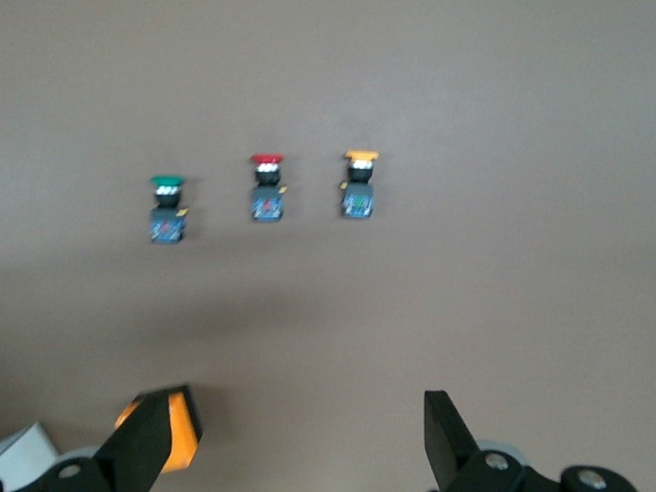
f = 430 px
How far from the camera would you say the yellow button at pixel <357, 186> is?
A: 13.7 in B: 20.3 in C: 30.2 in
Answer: B
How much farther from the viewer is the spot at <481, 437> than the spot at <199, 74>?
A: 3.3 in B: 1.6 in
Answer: A
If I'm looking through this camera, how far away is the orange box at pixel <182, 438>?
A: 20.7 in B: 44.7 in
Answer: A
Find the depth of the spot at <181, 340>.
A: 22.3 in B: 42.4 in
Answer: A
